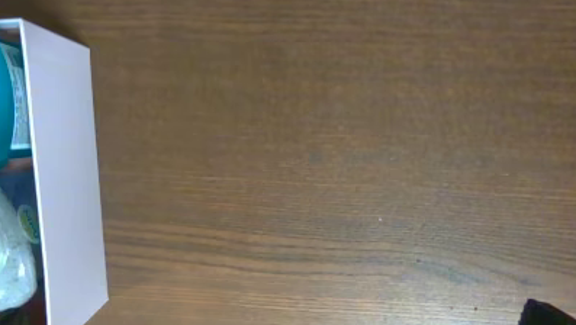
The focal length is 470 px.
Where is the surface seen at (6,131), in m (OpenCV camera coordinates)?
(-0.143, -0.016, 0.230)

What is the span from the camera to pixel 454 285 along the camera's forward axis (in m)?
0.356

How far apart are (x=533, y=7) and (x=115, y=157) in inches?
12.61

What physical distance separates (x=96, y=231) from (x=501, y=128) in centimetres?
30.2

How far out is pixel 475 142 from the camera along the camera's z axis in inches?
13.73

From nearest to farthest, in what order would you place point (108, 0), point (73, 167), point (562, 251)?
1. point (73, 167)
2. point (108, 0)
3. point (562, 251)

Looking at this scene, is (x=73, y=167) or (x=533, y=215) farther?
(x=533, y=215)

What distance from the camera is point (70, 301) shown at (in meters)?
0.282

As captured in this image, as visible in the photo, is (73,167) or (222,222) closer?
(73,167)

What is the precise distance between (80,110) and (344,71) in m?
0.187

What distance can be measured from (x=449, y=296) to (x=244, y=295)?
15.2 cm

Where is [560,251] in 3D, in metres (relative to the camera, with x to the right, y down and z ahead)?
(0.199, 0.065, 0.356)

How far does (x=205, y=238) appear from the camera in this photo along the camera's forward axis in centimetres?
34.9

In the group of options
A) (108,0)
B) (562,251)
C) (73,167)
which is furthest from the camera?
(562,251)

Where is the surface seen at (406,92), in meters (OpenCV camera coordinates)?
(0.085, -0.051, 0.345)

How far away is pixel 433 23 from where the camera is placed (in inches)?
13.47

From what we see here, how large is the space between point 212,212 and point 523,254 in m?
0.231

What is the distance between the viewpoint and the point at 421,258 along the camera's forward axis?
354 millimetres

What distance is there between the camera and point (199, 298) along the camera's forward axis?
1.156 ft

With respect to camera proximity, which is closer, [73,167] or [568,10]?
[73,167]

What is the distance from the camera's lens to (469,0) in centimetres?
34.2

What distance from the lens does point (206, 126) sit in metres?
0.343

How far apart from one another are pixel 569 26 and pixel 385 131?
0.149 m
